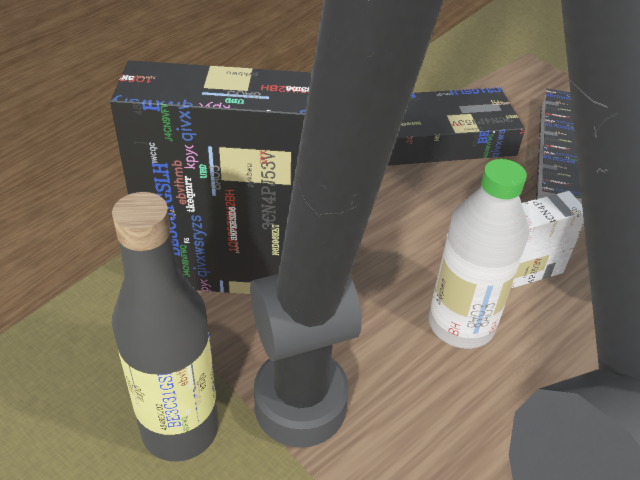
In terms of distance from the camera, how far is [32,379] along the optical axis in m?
0.592

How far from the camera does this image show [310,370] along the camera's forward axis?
0.509 metres

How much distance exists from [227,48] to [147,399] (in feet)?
6.581

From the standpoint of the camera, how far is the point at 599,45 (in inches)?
4.74

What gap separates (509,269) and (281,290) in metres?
0.206

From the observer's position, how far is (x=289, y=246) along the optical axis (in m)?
0.404

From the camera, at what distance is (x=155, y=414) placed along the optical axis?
50.0 centimetres

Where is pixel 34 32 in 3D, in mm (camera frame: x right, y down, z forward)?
(-930, -676, 2369)

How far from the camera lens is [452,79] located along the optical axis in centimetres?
92.7

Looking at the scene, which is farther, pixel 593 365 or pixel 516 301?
pixel 516 301

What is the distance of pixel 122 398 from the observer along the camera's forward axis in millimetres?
583

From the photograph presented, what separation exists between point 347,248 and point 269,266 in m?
0.256

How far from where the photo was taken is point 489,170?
529 millimetres

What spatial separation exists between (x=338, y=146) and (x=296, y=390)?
26.4cm

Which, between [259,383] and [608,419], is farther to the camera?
[259,383]

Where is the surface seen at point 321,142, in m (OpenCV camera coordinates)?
(0.001, -0.042, 0.315)

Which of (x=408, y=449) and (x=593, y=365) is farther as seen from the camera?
(x=593, y=365)

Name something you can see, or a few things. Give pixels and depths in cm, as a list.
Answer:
- box (214, 161): 55.3 cm
